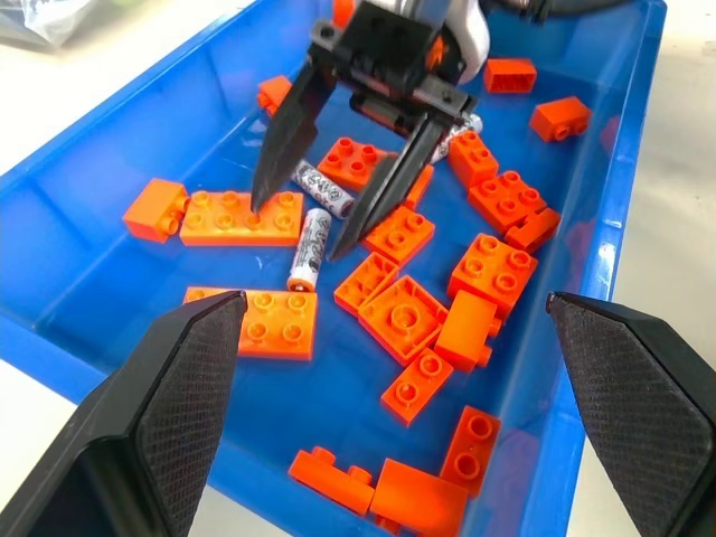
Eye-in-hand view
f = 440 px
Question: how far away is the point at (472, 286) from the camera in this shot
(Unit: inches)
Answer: 7.7 inches, roughly.

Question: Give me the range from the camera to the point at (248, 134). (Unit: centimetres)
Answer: It's about 27.9 centimetres away.

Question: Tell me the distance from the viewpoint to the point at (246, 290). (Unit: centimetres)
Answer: 21.5 centimetres from the camera.

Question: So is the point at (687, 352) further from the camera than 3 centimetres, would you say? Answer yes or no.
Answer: yes

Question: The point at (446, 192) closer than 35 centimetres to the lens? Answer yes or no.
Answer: yes

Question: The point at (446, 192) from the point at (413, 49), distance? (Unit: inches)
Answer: They're about 3.8 inches apart.

